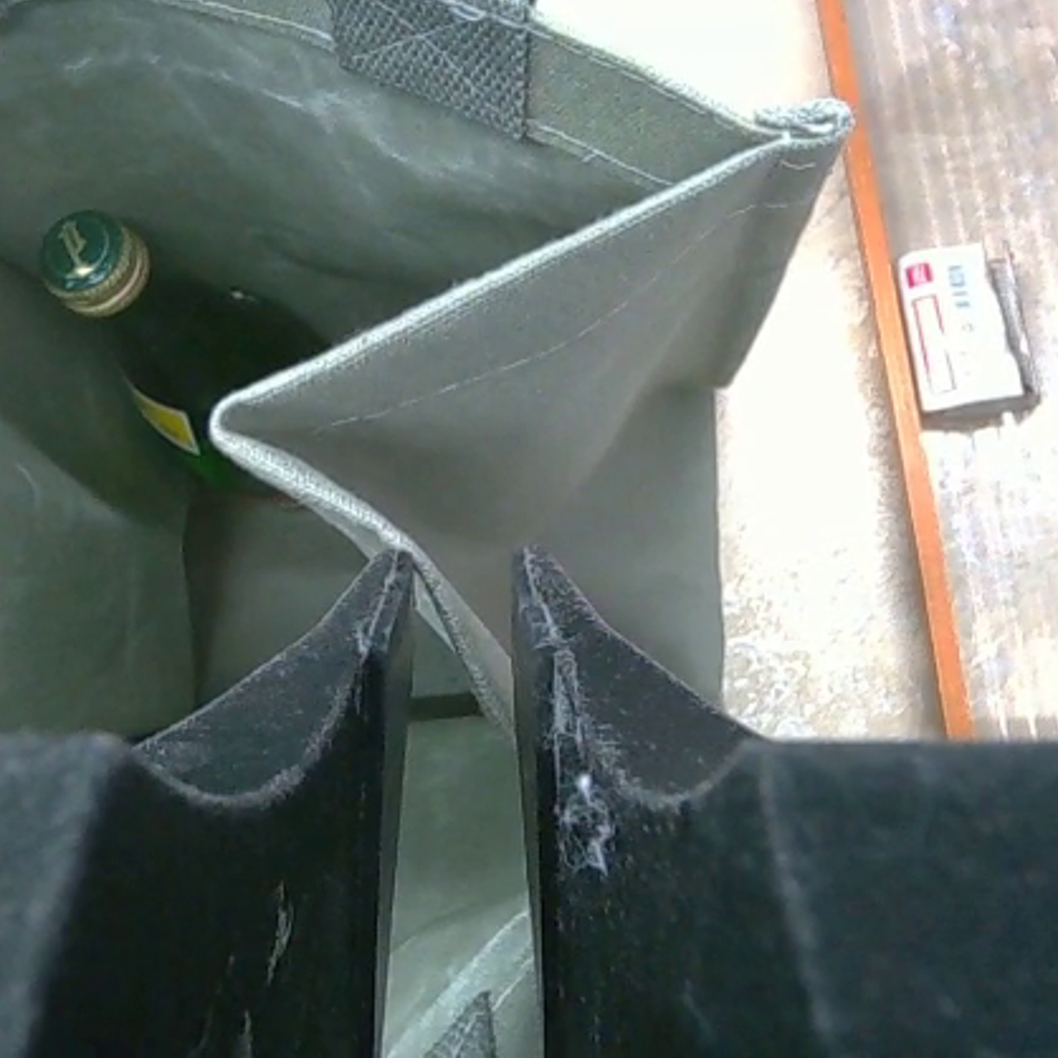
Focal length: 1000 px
(1) Wider than 10 mm? I mean the gold-green cap at pixel (99,264). Yes or no?
Solution: Yes
(2) From this vantage point, how far off is the small card at pixel (960,325)?
Solution: Approximately 397 mm
(3) What is the depth value of the gold-green cap at pixel (99,264)?
Solution: Approximately 278 mm
(4) Is the small card at pixel (960,325)'s width under 30 mm? Yes or no?
Solution: No
